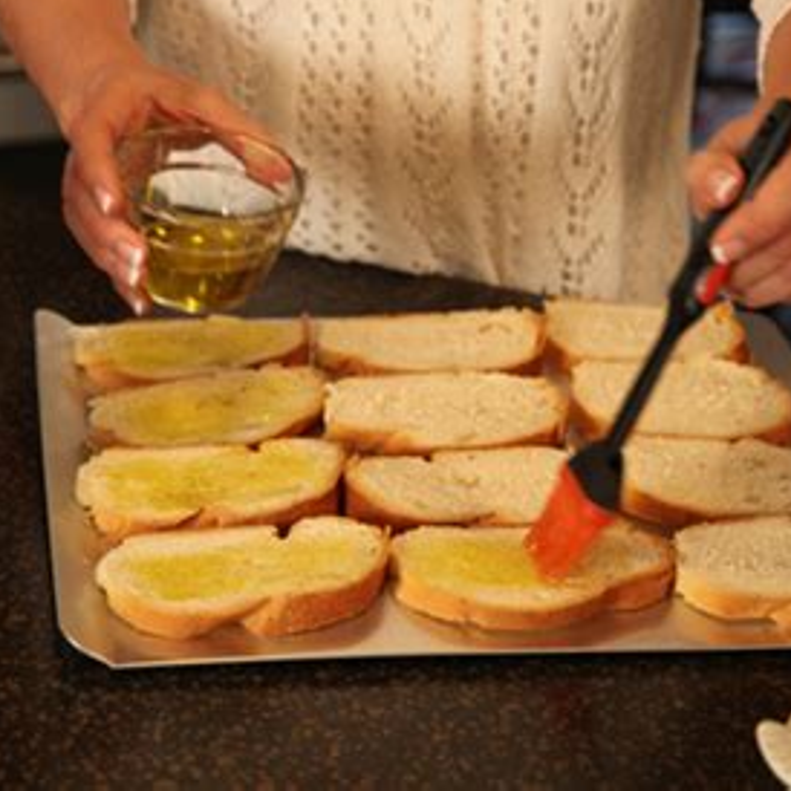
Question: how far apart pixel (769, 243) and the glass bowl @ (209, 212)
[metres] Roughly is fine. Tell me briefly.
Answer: About 0.3 m apart.

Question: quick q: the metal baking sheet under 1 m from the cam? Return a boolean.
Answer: false

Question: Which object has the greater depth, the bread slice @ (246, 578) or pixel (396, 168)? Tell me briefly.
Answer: Pixel (396, 168) is further.

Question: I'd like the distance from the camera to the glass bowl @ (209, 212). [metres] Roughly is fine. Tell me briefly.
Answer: The glass bowl @ (209, 212) sits about 1.8 m away.

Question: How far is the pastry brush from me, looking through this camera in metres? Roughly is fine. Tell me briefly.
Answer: Somewhere near 1.6 m.

